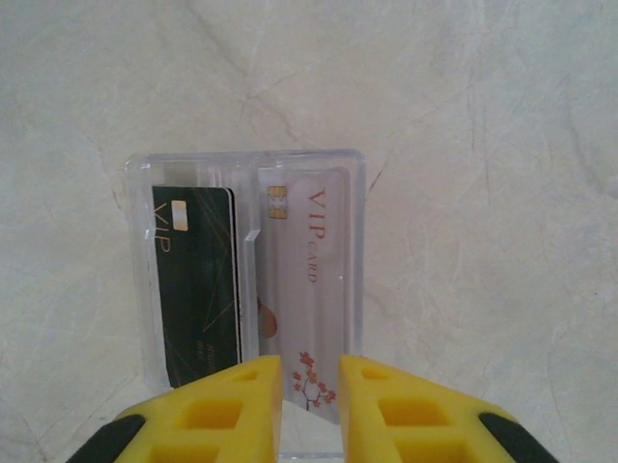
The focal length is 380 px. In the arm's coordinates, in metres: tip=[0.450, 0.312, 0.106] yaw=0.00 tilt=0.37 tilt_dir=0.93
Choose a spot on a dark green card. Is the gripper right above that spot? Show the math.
Dark green card: at (194, 285)
Going straight down, the gripper lands at: (266, 278)
Gap right in the image ~ -0.030 m
Gap up in the image ~ 0.010 m
Image right, in the arm's axes = (cos(yaw), sin(yaw)) = (cos(0.00), sin(0.00)) = (1.000, 0.000)
Image up, in the arm's axes = (-sin(yaw), cos(yaw)) = (0.000, 1.000)
Move = gap right * image right + gap up * image up = -0.030 * (1.000, 0.000) + 0.010 * (0.000, 1.000) = (-0.030, 0.010) m
Goal = tip + move = (0.450, 0.312) + (-0.030, 0.010) = (0.420, 0.322) m
Distance to move = sqrt((-0.030)**2 + 0.010**2) = 0.032 m
Lined up (within 0.02 m)? 0.032 >= 0.02, so no
